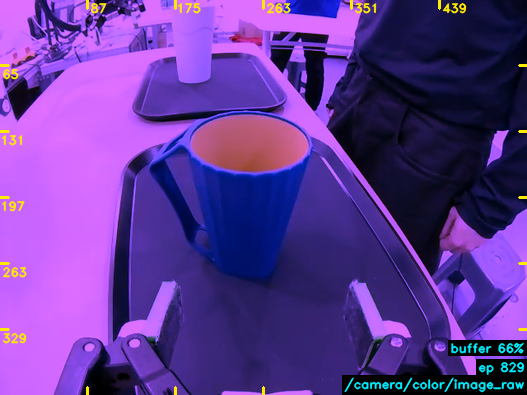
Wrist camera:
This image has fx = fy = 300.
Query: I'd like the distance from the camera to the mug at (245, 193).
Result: 167 millimetres or so.
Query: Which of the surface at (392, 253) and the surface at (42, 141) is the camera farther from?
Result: The surface at (42, 141) is deeper.
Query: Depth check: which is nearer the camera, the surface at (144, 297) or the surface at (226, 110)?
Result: Going with the surface at (144, 297).
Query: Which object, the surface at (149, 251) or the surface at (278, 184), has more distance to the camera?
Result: The surface at (149, 251).
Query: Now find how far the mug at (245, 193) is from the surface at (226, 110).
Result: roughly 341 millimetres
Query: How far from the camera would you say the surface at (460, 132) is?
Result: It's 352 millimetres away.
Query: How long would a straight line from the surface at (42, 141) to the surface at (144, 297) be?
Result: My estimate is 385 millimetres.
